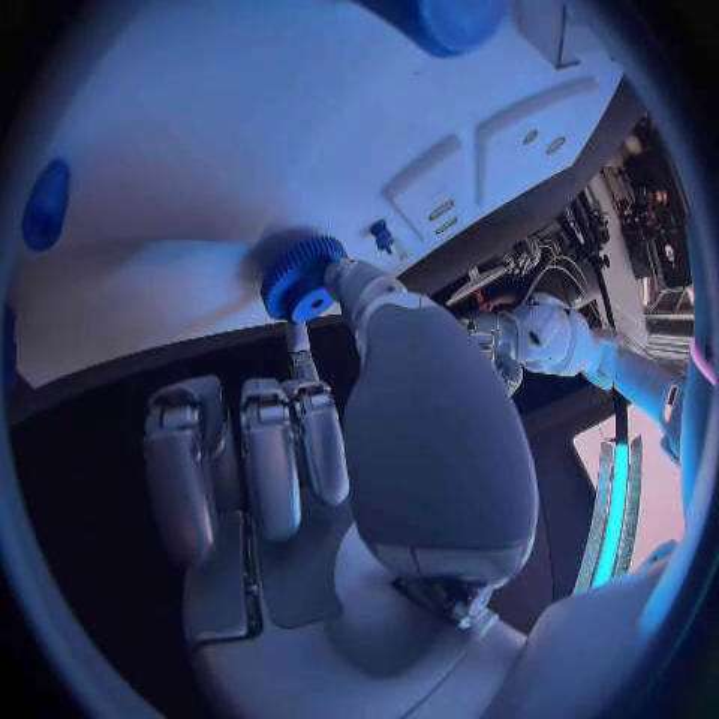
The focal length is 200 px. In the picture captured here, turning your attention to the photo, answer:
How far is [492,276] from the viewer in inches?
48.66

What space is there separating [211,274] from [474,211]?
24.1cm

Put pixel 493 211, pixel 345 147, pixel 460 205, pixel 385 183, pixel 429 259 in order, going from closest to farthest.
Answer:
1. pixel 345 147
2. pixel 385 183
3. pixel 460 205
4. pixel 493 211
5. pixel 429 259

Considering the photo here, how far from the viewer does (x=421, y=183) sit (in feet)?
0.330

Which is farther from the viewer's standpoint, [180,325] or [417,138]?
[180,325]

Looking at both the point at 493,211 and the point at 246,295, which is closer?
the point at 246,295

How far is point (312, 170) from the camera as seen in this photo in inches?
2.97

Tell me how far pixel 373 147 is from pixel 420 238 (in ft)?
0.446

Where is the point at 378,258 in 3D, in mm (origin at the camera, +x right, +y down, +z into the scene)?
(25, -85, 199)

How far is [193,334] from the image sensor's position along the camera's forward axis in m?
0.142

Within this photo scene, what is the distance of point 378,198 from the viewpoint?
4.46 inches

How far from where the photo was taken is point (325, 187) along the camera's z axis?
8.9cm

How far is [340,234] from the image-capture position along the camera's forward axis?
0.134 metres

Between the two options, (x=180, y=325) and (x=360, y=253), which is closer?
(x=180, y=325)

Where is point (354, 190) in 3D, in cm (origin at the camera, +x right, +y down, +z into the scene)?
(0.0, -7.7, 10.0)

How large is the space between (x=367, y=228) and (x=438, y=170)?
6.3 cm

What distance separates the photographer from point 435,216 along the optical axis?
0.143 meters

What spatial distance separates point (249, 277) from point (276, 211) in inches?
2.04

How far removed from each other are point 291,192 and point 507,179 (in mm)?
187

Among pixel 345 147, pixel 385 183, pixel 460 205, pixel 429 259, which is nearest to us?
pixel 345 147

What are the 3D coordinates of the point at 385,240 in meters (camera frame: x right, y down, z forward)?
(0.024, -0.072, 0.140)

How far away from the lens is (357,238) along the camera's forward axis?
148mm
